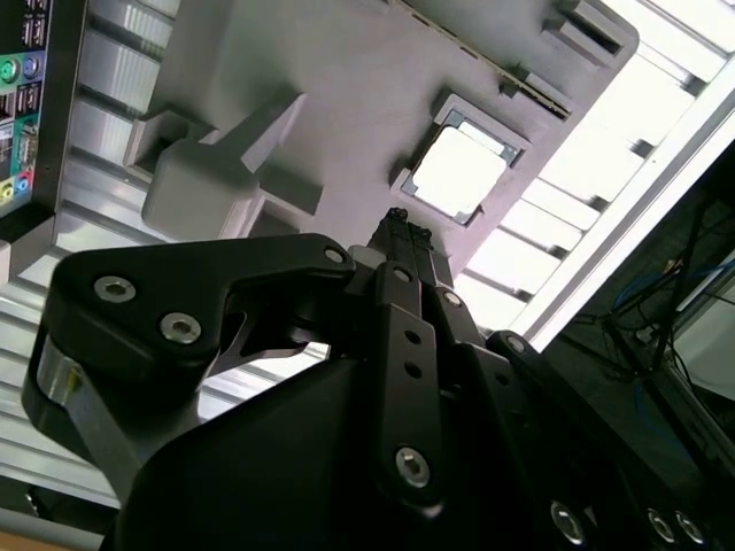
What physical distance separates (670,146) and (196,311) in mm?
296

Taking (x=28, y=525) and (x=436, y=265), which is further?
(x=28, y=525)

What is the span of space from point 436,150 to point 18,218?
0.25 m

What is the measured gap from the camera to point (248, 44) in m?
0.24

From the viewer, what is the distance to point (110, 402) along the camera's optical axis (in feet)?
0.22

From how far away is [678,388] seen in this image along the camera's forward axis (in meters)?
1.00

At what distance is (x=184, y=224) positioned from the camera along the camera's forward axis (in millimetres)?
143

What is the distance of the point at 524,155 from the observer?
255 mm

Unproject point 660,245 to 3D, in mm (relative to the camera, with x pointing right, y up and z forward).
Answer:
(786, 75, 1201)

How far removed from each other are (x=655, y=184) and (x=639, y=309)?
1.11m

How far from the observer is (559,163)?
0.905 ft

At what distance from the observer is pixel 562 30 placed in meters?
0.21

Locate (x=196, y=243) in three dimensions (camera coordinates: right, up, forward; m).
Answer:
(-0.034, 0.006, 0.093)

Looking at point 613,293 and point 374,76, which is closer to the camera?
point 374,76

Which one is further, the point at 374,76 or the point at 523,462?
the point at 374,76

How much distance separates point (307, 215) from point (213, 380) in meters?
0.20

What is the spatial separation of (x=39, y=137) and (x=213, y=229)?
191mm

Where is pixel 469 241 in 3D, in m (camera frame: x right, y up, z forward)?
(0.068, 0.021, 0.299)

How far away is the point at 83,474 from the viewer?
1.467 feet

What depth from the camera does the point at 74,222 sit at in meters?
0.31

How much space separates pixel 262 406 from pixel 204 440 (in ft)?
0.04

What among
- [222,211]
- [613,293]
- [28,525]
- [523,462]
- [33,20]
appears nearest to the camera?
[523,462]

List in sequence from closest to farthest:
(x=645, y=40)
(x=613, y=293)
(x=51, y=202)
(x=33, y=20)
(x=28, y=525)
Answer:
1. (x=33, y=20)
2. (x=645, y=40)
3. (x=51, y=202)
4. (x=28, y=525)
5. (x=613, y=293)
